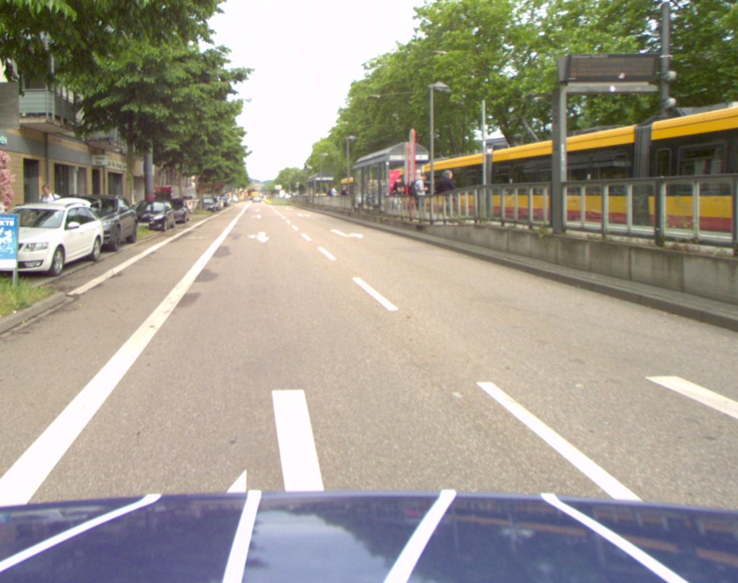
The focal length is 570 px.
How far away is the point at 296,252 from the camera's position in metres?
16.2

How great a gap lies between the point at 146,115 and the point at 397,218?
11030 millimetres

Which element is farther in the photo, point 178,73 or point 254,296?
point 178,73

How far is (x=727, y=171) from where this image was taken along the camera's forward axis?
18429 millimetres

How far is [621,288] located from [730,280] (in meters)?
2.02

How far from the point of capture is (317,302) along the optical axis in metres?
9.02

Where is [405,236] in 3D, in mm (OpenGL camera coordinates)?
(989, 1823, -19178)

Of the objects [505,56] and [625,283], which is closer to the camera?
[625,283]

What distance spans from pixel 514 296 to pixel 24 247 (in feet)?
28.8

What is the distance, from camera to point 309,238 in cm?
2067

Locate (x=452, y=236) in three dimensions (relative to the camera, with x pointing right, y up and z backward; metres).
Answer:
(2.07, 1.55, -16.28)

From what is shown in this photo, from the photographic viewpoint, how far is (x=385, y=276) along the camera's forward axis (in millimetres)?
11648

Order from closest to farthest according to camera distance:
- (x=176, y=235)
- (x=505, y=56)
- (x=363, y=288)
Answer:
(x=363, y=288) < (x=176, y=235) < (x=505, y=56)

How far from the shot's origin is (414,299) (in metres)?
9.25

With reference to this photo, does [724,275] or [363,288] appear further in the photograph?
[363,288]

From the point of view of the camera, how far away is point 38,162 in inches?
827

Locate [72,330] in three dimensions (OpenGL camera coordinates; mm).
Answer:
(-3951, -550, -7137)

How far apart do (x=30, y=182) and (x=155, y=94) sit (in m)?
6.81

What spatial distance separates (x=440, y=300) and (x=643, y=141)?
12.0 metres

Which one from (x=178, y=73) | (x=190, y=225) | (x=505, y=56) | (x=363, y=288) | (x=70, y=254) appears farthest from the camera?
(x=505, y=56)

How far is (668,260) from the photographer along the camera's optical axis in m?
8.40

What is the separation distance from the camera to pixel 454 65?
4310cm

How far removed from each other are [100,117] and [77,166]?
17.3ft
